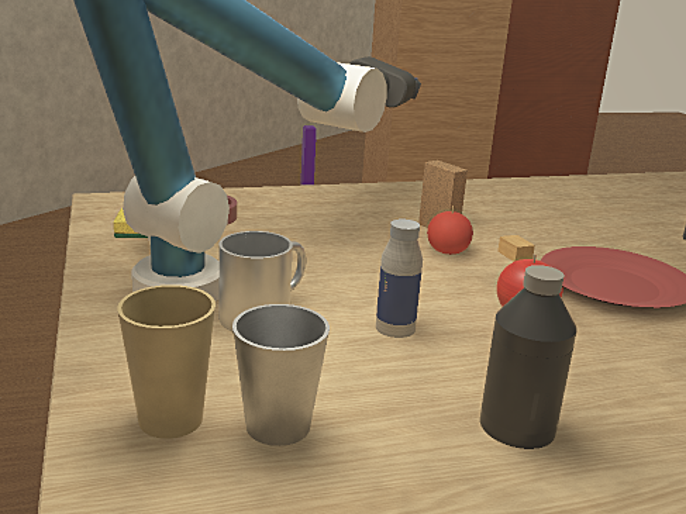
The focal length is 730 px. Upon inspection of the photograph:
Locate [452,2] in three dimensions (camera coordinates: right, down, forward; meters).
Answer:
(0.338, -0.785, 2.237)

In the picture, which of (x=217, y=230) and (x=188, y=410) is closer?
(x=188, y=410)

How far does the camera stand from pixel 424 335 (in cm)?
78.6

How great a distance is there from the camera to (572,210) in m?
1.222

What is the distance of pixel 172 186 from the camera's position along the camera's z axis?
752mm

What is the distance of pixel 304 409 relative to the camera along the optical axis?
1.931 feet

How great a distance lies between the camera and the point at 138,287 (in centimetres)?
79.9

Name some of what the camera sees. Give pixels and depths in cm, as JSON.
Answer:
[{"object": "cup", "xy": [279, 372], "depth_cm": 55.8}, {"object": "box", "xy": [441, 190], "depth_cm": 106.0}, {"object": "bottle", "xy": [399, 280], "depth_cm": 75.3}]

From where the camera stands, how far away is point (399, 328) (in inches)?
30.47

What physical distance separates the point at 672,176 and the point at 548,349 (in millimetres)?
1035

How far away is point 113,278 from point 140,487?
1.262ft

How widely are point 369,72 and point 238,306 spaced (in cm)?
33.8

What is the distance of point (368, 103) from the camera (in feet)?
2.958

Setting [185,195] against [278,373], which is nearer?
[278,373]

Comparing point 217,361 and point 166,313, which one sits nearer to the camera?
point 166,313

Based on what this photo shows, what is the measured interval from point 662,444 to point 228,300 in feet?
1.401

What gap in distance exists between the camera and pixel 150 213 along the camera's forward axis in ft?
2.528

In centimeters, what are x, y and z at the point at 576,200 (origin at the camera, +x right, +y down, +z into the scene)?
(40.5, -9.8, 127.5)
